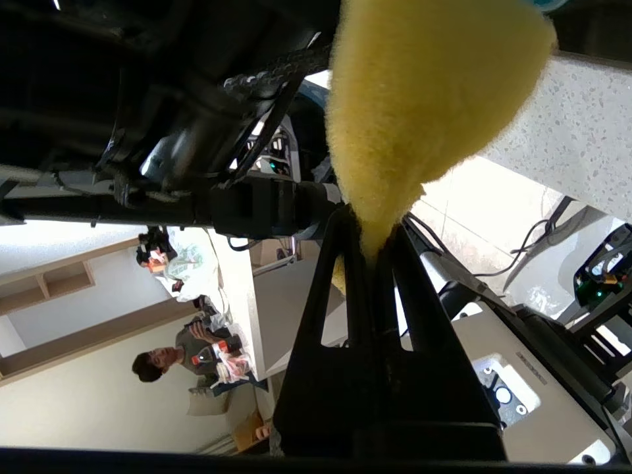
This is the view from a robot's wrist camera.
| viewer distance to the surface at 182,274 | 1859 mm |
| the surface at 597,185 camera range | 309 mm |
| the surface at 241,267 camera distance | 1519 mm |
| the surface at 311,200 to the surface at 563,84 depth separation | 269 mm |
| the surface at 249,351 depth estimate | 1744 mm |
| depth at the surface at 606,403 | 466 mm |
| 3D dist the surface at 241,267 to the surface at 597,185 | 1308 mm |
